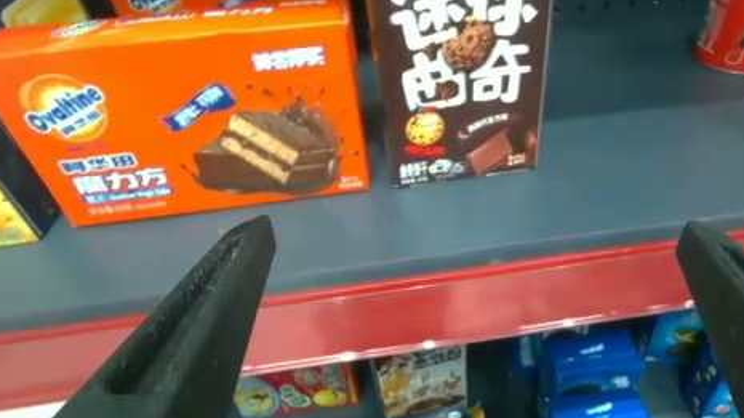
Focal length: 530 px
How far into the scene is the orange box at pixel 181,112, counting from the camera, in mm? 280 millimetres
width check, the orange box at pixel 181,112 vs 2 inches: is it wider yes
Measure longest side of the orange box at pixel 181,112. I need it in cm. 18.5 centimetres
